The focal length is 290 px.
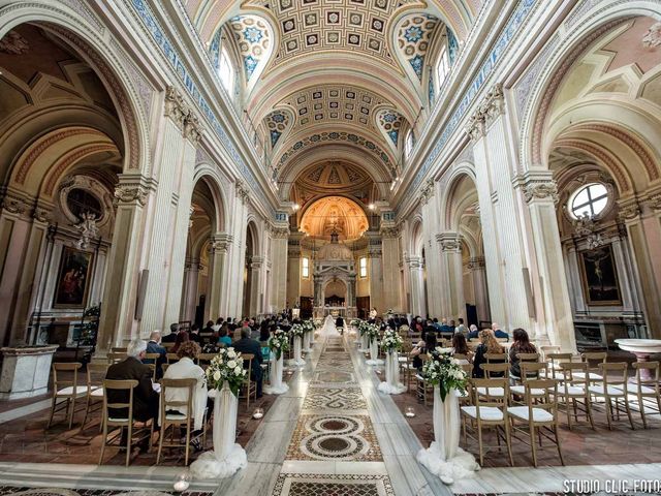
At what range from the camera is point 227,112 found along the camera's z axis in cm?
1088

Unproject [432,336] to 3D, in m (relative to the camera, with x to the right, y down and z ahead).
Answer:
(1.80, 1.56, 5.20)

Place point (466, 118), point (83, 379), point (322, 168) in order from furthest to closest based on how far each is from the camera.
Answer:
point (322, 168), point (466, 118), point (83, 379)

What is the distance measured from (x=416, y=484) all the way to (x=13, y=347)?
689 cm

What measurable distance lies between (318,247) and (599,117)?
2482cm

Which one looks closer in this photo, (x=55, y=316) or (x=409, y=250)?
(x=55, y=316)

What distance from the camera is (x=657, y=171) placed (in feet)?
29.9

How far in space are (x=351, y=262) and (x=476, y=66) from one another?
20783mm

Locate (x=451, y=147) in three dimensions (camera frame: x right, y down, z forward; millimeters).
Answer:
(4359, -3617, 10555)

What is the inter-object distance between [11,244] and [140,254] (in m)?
6.00

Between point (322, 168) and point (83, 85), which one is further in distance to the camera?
point (322, 168)

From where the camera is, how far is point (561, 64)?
5957 millimetres

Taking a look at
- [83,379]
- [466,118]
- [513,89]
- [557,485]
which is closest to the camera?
[557,485]

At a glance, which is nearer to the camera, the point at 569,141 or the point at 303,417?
the point at 303,417

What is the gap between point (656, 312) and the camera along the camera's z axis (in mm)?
9102

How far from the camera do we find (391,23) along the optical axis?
11.6m

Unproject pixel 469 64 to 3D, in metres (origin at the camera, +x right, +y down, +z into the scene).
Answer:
(4.11, -5.43, 8.70)

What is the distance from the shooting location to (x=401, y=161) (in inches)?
733

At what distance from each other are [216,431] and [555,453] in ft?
12.6

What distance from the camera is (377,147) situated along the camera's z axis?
20766 mm

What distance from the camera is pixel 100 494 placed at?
8.67 feet

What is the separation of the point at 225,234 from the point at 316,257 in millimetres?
17997

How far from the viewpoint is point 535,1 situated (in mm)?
6023
